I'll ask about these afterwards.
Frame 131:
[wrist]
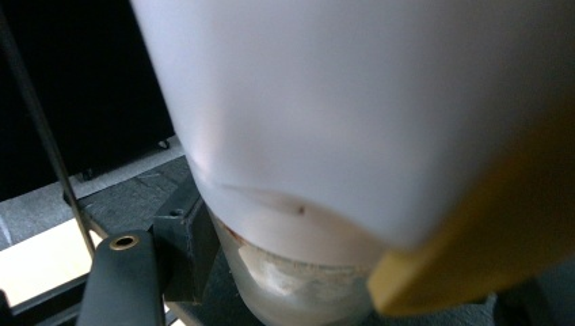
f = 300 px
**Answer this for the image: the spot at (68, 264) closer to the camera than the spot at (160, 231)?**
no

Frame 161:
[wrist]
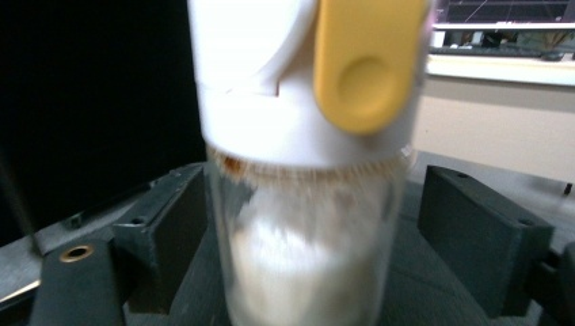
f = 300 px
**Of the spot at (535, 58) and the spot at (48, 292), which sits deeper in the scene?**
the spot at (535, 58)

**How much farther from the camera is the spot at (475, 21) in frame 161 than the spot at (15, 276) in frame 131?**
1004 millimetres

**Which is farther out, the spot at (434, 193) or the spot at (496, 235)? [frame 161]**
the spot at (434, 193)

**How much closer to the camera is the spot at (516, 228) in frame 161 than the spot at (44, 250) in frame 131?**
316 millimetres

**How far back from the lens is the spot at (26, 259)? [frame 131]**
370 millimetres

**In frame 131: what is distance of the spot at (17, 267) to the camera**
359 millimetres

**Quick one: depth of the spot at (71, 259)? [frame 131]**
374 millimetres

